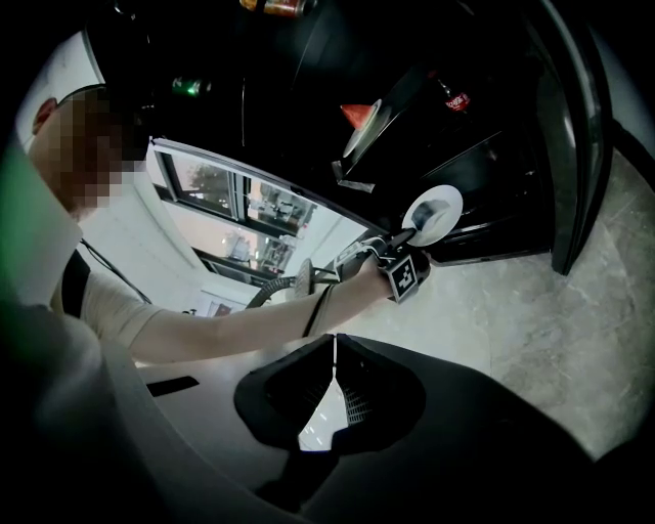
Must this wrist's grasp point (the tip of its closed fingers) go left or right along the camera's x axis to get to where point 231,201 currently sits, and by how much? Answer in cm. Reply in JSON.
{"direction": "left", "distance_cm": 87.3}

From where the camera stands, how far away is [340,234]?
982 mm

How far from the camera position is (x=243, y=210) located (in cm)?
124.7

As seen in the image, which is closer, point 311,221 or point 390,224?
point 390,224

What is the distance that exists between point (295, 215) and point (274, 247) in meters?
0.741

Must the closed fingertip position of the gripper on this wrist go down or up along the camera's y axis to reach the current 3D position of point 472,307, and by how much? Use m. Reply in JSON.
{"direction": "down", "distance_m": 0.085}

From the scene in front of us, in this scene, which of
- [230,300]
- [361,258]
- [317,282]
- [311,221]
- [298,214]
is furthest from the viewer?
[230,300]

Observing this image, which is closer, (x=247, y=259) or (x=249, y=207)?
(x=249, y=207)

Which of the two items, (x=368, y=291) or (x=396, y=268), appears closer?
(x=396, y=268)

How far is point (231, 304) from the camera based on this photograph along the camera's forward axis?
3594mm

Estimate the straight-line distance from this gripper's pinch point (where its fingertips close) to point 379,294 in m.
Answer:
0.154

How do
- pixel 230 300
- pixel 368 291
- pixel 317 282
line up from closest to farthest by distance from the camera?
pixel 368 291
pixel 317 282
pixel 230 300

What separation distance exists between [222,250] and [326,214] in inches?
84.90

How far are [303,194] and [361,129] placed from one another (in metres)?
0.180

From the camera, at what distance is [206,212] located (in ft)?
4.211

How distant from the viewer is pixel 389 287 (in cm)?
23.5

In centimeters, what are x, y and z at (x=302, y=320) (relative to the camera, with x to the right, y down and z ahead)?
(-4.9, 9.0, 21.5)

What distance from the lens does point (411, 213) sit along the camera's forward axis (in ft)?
1.052

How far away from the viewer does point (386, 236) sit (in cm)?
29.4

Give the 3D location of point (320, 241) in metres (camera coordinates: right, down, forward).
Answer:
(-0.104, -0.129, 1.068)

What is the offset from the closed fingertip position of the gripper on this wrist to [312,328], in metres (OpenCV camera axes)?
(-0.027, 0.047, 0.108)

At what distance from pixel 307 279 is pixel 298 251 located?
100.5cm

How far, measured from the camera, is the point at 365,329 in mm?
751

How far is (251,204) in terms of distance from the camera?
125.6 centimetres

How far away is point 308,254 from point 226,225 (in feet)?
3.810

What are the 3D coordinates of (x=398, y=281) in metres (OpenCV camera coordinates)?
(0.087, 0.031, 0.206)

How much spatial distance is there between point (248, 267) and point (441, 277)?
2.889 meters
